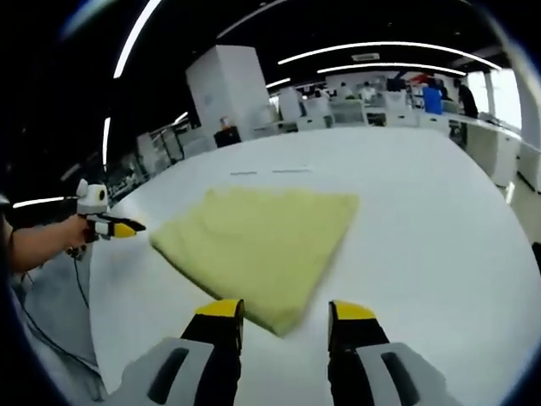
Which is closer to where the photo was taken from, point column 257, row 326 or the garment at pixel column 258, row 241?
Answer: Point column 257, row 326
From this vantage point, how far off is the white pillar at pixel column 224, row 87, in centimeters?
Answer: Approximately 240 cm
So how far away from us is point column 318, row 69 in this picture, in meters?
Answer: Approximately 4.66 m
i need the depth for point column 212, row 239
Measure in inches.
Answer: Approximately 10 in
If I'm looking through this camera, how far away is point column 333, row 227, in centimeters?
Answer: Approximately 20 cm
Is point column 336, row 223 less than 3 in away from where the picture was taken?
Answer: Nope
